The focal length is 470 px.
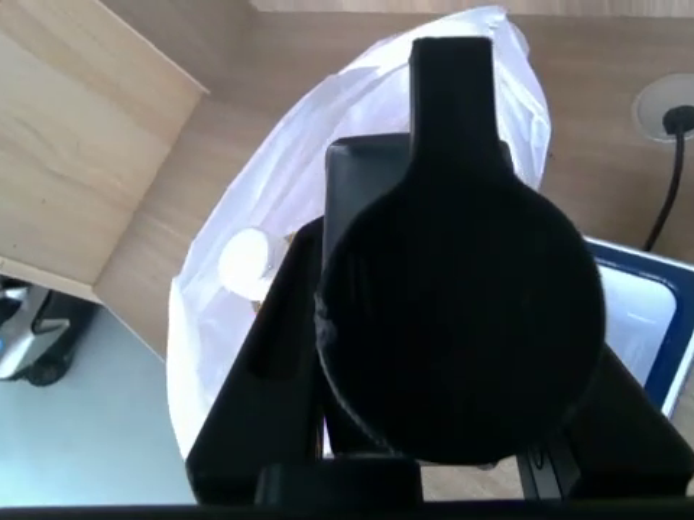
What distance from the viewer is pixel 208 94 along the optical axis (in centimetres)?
68.5

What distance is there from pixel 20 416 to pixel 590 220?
7.679 feet

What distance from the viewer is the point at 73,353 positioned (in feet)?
6.390

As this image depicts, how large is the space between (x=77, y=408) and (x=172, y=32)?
66.04 inches

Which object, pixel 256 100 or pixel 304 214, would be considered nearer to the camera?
pixel 304 214

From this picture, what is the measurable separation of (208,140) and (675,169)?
0.547 meters

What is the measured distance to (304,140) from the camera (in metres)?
0.371

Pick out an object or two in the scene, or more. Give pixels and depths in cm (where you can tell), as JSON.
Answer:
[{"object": "bag", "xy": [260, 202], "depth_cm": 35.6}, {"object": "cable grommet", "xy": [681, 98]}, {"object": "dark held box", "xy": [456, 312]}]

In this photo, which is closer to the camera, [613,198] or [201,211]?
[613,198]

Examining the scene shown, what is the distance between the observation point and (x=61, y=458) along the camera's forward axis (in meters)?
1.754

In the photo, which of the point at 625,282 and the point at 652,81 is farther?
the point at 652,81

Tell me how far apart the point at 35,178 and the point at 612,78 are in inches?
25.04

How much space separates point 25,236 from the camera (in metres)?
0.594

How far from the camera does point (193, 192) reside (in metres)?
0.629

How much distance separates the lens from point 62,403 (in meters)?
1.863

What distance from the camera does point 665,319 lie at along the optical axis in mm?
244

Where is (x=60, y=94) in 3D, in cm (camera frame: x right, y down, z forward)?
(-34.5, -20.0, 56.9)

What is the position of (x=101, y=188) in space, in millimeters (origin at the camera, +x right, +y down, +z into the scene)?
(-329, -97, 637)
